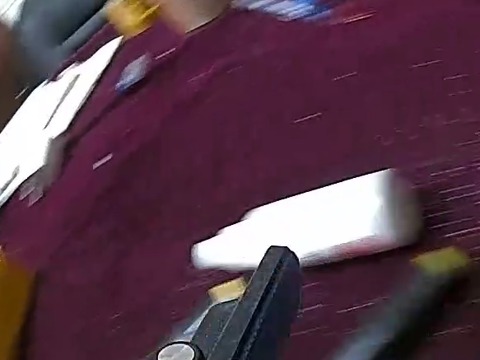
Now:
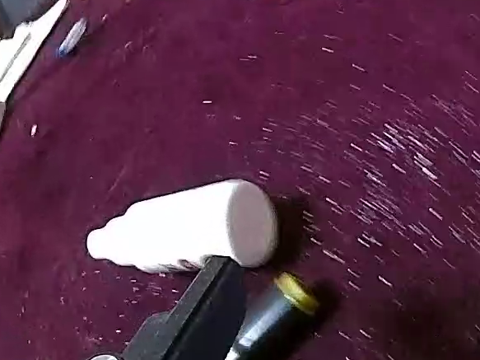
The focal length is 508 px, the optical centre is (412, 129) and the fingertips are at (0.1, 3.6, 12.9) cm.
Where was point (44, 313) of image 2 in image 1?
[137, 331]
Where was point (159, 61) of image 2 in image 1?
[239, 87]
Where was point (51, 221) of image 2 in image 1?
[135, 243]
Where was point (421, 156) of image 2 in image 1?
out of view
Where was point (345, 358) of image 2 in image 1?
out of view
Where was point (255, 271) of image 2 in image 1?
[393, 253]
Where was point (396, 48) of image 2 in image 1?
out of view
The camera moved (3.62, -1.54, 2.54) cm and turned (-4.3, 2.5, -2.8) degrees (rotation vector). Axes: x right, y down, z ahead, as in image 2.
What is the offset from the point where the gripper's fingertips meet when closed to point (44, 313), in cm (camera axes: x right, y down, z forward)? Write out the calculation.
Same point in image 1: (137, 331)
Lens distortion: too large to triangulate
Estimated depth ~ 21.2 cm
Right of the camera ~ -20.3 cm
Down from the camera ~ 10.2 cm
Offset = (right, down, depth) - fingertips = (-20.3, 10.2, 21.2) - (0.1, 3.6, 12.9) = (-20.4, 6.6, 8.3) cm
Would the fingertips close on that exact spot? no
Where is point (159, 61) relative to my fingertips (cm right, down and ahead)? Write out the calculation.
Same point in image 1: (239, 87)
Lens distortion: too large to triangulate
Estimated depth ~ 30.9 cm
Right of the camera ~ -17.0 cm
Down from the camera ~ -4.6 cm
Offset = (right, down, depth) - fingertips = (-17.0, -4.6, 30.9) - (0.1, 3.6, 12.9) = (-17.1, -8.2, 18.0) cm
Would the fingertips close on that exact spot? no
